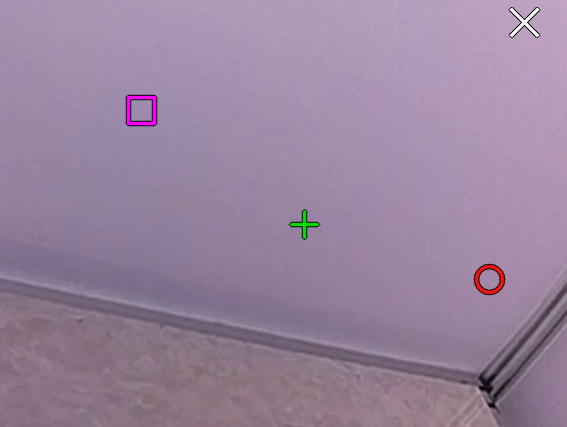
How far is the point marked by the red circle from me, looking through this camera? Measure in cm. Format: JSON {"answer_cm": 79.1}
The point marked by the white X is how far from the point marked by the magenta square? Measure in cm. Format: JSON {"answer_cm": 36.0}
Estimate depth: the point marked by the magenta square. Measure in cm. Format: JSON {"answer_cm": 56.9}
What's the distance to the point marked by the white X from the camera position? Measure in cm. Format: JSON {"answer_cm": 61.3}
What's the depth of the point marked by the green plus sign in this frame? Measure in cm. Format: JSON {"answer_cm": 68.0}
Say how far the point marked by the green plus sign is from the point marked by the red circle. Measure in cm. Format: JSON {"answer_cm": 25.8}
